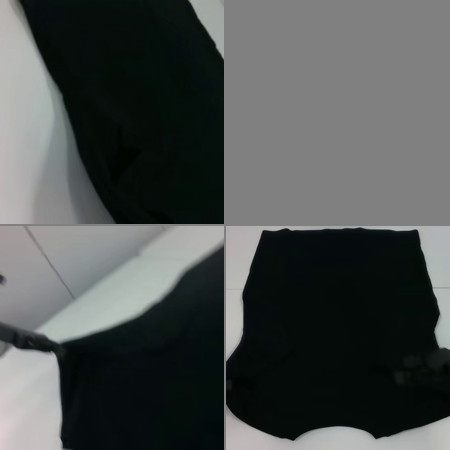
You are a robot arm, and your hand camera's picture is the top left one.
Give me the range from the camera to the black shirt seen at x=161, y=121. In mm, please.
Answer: 362 millimetres
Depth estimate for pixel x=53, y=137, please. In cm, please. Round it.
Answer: 25 centimetres
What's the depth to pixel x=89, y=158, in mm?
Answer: 253 millimetres
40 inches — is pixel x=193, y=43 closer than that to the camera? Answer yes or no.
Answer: yes
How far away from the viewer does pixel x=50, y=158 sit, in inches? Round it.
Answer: 9 inches
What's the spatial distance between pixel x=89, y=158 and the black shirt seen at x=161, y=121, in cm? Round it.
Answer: 14 centimetres
